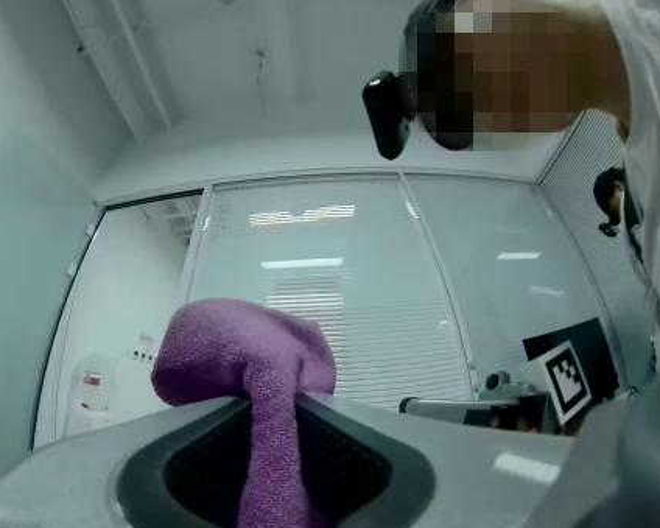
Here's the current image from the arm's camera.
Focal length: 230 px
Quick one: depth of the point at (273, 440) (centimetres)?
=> 8.6 centimetres
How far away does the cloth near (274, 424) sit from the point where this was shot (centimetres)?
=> 8.8 centimetres
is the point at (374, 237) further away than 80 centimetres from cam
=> yes
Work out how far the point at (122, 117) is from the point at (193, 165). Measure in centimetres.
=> 124.7 centimetres
